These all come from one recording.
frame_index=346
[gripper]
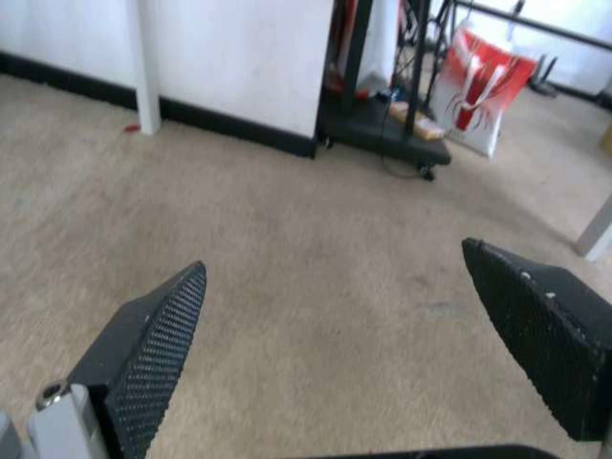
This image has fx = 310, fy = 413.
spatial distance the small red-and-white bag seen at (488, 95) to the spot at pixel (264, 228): 95.1 centimetres
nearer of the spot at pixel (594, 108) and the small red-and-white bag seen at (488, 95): the small red-and-white bag seen at (488, 95)
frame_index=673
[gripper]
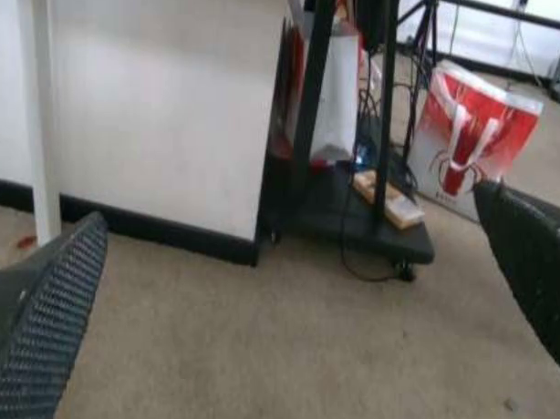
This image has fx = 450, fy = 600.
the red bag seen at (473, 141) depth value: 126.8 centimetres
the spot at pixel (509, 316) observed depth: 105.5 centimetres
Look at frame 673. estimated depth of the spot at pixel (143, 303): 83.0 centimetres
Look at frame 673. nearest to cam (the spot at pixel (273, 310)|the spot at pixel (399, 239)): the spot at pixel (273, 310)
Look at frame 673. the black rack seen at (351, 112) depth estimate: 109.5 centimetres
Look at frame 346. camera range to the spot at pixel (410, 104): 91.1 centimetres
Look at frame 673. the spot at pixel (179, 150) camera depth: 88.4 centimetres
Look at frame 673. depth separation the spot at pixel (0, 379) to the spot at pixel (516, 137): 117.2 centimetres
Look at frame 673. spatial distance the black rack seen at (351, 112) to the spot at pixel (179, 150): 44.2 centimetres
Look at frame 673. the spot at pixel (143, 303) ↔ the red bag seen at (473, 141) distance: 94.9 centimetres
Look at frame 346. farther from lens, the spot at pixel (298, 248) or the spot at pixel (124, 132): the spot at pixel (124, 132)
